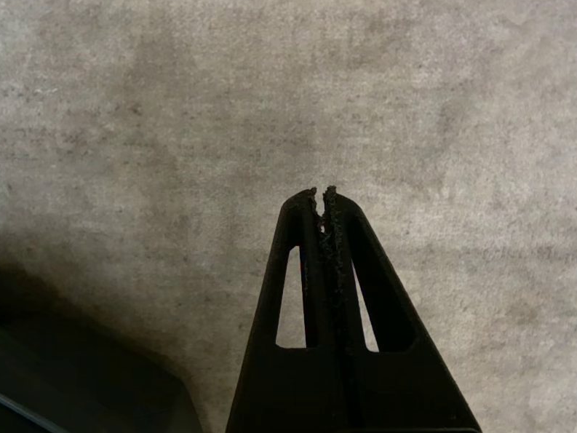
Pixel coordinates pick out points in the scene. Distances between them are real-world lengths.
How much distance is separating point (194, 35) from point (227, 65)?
37 mm

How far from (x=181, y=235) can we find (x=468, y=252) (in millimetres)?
287

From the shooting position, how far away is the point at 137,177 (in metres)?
0.447

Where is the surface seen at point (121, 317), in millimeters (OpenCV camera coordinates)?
(-174, 105, 492)

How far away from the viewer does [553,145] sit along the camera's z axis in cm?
45.2

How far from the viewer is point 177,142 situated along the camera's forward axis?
0.438 metres

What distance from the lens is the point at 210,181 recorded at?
451mm

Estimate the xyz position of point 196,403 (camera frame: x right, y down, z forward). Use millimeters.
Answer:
(-103, 208, 526)

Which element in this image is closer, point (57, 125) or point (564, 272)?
point (57, 125)

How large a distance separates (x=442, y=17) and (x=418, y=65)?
0.042m

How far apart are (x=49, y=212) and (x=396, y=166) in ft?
1.101

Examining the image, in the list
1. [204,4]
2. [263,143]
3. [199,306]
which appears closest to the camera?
[204,4]

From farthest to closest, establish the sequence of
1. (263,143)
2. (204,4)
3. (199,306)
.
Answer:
(199,306)
(263,143)
(204,4)

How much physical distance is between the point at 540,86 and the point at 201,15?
0.308 m

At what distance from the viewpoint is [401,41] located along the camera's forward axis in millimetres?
417

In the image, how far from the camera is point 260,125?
43.6cm

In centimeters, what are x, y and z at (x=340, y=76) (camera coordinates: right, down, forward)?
(4.6, -12.5, 42.4)

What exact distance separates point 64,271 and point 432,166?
0.377 meters

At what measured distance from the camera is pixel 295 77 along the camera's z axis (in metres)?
0.424

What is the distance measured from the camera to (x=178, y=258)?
474 millimetres

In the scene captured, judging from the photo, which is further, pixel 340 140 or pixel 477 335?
pixel 477 335

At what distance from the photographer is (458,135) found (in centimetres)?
44.5
